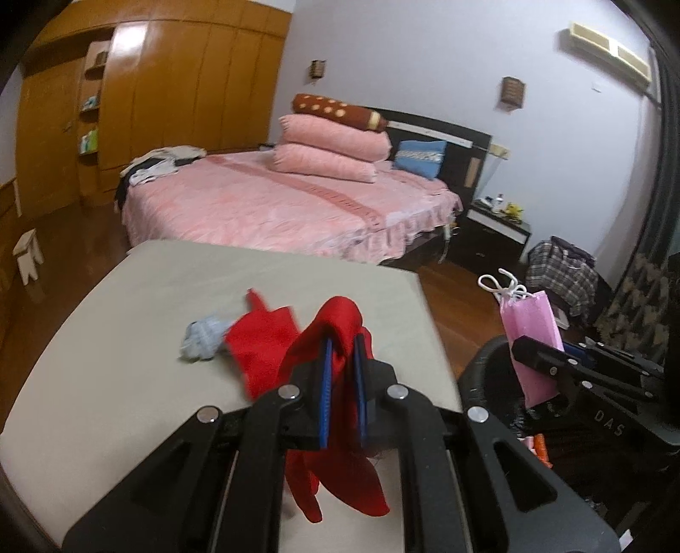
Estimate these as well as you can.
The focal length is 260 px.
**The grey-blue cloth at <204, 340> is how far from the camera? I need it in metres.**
0.243 m

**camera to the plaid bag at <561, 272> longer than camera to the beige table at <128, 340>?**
yes

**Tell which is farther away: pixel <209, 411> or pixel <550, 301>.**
pixel <550, 301>

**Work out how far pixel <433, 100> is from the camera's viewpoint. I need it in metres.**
1.797 m

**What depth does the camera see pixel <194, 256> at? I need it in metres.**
0.431 m

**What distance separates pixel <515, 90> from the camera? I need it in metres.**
1.279 m

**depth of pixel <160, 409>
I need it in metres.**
0.191 m

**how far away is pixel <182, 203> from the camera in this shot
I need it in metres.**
0.750 m

